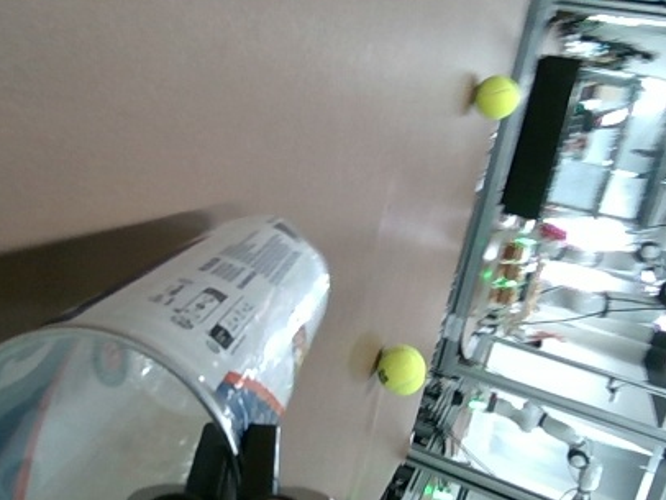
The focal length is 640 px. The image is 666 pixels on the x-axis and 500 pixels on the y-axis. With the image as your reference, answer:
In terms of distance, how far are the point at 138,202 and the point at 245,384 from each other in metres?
0.115

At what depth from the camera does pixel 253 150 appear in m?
0.358

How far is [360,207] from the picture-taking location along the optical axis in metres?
0.597

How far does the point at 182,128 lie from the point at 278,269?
0.080 meters

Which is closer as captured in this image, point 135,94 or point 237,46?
point 135,94

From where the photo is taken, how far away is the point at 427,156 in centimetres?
81.8

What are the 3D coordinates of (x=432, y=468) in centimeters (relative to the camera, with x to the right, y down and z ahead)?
(23.4, 52.0, 154.2)

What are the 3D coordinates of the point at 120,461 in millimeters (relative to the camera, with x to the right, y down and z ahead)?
(-80, 80, 233)

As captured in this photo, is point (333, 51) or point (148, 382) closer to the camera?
point (148, 382)

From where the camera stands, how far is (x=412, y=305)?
103.3 centimetres

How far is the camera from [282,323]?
0.246 m

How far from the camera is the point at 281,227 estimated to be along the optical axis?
314 mm

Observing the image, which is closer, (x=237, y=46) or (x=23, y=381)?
(x=23, y=381)

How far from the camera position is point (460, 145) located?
3.447ft

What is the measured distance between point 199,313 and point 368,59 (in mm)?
349

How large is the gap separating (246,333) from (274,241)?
83 millimetres

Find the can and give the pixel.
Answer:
[143, 369]

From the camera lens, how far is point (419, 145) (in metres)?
0.758
